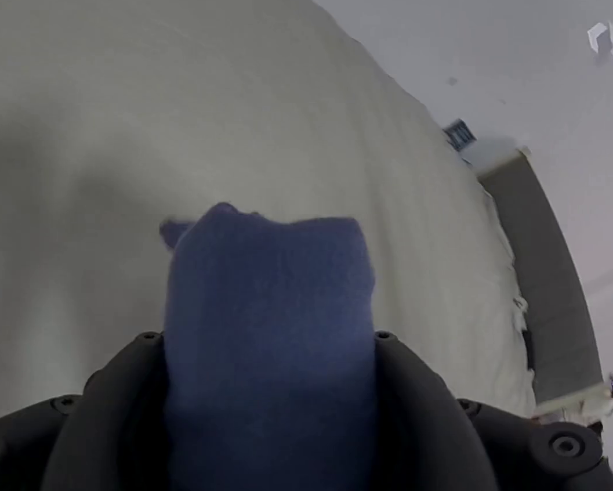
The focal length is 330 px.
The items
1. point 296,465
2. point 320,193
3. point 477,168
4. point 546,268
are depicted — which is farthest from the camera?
point 477,168

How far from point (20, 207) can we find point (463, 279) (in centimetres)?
81.3

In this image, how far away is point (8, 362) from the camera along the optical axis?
0.12 meters

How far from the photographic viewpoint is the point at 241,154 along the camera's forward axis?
305 millimetres

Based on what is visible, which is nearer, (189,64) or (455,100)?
(189,64)

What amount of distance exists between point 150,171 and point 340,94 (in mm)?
447

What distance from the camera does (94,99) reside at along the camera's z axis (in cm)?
19.7

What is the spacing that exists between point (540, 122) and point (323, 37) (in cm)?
138.2

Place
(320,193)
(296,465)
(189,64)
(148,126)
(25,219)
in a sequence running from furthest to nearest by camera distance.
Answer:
(320,193) > (189,64) > (148,126) > (25,219) > (296,465)

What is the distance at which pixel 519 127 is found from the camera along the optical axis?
1.39 metres

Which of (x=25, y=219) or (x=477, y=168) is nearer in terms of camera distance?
(x=25, y=219)

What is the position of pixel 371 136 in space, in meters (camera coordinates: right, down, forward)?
(0.128, -0.205, 0.600)

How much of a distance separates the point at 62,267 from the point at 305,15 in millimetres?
748

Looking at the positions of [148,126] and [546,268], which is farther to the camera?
[546,268]

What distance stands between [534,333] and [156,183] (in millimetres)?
1441

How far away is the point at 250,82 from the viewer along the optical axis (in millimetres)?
358

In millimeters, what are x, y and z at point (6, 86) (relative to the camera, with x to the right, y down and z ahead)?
(-204, -97, 140)

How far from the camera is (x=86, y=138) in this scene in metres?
0.19

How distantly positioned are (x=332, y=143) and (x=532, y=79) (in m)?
1.33

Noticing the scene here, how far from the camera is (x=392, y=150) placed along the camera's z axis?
66.0 cm

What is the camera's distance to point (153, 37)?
25.6 cm

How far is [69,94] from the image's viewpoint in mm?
180

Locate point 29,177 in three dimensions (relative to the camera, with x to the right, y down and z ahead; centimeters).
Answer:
(-16.9, -3.3, 15.1)
